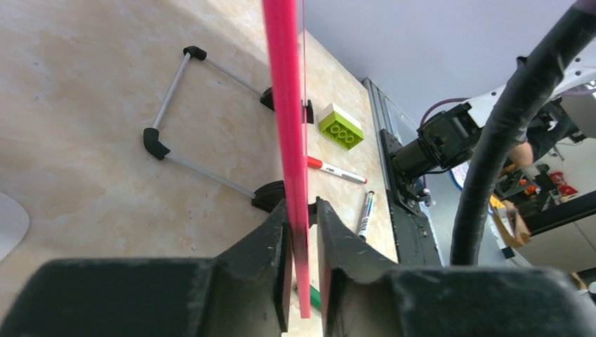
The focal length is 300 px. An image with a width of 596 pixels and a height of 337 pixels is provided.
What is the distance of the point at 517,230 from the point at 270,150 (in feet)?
11.889

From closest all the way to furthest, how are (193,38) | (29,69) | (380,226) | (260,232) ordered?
(260,232)
(29,69)
(193,38)
(380,226)

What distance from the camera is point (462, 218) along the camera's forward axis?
0.299ft

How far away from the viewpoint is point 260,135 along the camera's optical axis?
333 millimetres

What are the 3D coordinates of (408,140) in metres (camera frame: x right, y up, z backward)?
(0.259, 0.070, -0.743)

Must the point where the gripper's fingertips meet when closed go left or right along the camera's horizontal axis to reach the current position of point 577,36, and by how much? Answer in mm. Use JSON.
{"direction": "right", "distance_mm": 54}

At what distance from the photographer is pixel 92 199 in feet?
0.593

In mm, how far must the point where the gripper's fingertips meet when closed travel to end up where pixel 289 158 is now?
69

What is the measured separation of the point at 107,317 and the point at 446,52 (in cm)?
84.5

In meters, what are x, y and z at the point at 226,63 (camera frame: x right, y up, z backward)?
(-0.091, 0.125, -0.362)

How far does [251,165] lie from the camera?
0.979 ft

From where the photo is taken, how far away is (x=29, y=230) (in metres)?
0.152

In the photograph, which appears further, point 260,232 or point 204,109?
point 204,109

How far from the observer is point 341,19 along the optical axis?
686 millimetres

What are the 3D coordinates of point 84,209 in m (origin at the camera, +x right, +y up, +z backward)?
(-0.127, -0.024, -0.174)

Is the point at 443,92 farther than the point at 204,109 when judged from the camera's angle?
Yes

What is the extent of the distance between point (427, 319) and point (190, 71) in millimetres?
324

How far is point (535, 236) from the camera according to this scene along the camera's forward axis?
12.258ft

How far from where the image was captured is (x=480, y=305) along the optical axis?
0.032 metres

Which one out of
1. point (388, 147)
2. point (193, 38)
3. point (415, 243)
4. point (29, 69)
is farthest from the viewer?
point (388, 147)

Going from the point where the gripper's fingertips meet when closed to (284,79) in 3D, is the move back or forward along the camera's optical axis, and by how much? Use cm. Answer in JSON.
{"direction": "back", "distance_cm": 8.3}

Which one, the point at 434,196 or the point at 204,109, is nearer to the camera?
the point at 204,109

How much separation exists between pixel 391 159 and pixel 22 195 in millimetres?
503

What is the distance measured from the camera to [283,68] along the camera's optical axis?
64mm

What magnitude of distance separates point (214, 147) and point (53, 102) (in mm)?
118

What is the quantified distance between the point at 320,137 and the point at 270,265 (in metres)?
0.364

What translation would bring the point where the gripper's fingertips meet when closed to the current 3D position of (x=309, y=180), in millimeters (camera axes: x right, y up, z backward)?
(8, 6, -205)
